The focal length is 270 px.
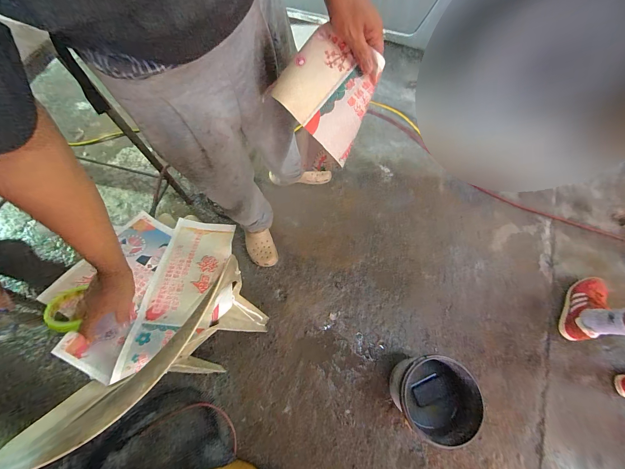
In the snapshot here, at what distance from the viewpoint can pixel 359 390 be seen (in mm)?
1000

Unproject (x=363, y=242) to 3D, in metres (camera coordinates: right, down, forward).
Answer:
(0.232, 0.038, 1.215)

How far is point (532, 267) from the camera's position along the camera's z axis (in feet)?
3.896

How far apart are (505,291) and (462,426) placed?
599mm

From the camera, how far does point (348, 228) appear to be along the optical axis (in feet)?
4.084

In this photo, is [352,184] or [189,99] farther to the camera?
[352,184]

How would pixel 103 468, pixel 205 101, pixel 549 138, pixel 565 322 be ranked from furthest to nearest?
1. pixel 549 138
2. pixel 565 322
3. pixel 103 468
4. pixel 205 101

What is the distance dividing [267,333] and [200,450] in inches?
16.50

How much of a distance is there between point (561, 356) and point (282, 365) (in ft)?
3.568

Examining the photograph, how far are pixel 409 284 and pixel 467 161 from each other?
3.008 feet

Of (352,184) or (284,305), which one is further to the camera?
(352,184)

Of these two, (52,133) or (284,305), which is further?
(284,305)

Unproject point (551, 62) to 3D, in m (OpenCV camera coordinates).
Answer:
(1.038, -0.747, 1.171)

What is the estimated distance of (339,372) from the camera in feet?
3.338

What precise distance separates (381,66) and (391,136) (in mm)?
1091

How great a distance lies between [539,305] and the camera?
111.8cm

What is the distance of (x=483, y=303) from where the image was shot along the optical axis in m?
1.117

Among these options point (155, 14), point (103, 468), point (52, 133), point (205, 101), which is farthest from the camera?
point (103, 468)

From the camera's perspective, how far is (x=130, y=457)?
88.6 cm

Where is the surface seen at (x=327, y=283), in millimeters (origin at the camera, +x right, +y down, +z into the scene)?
(63, 209, 1147)

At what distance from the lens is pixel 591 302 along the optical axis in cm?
101.7

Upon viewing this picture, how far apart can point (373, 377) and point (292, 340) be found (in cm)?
33.6

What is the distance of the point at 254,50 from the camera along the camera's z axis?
20.65 inches
